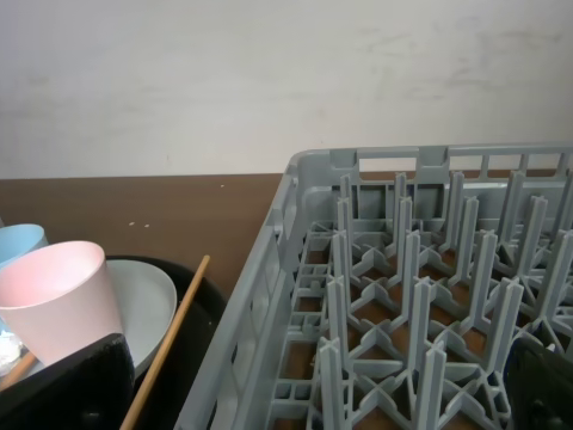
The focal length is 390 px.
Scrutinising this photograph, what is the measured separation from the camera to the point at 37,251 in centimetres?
31.8

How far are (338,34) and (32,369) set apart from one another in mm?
513

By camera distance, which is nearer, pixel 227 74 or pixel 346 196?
pixel 346 196

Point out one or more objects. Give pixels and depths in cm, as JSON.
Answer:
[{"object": "dishwasher rack", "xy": [472, 298], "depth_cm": 29.7}]

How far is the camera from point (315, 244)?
42.9 cm

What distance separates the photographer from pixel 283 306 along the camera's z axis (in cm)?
31.6

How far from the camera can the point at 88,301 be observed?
0.934 ft

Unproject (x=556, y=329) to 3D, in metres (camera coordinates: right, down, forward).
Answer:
(0.210, 0.089, 0.284)

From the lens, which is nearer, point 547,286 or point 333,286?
point 333,286

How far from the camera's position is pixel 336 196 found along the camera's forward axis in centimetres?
44.2

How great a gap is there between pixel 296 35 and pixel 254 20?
6.2 centimetres

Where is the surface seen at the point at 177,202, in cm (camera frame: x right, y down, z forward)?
(-16.3, -1.9, 59.7)

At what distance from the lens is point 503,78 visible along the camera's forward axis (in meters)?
0.523

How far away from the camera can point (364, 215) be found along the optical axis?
44.3 cm

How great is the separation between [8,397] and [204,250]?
40.6 cm

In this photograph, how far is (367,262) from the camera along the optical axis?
1.258 feet

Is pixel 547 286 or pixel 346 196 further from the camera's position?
pixel 346 196

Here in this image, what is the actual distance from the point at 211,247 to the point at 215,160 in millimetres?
234
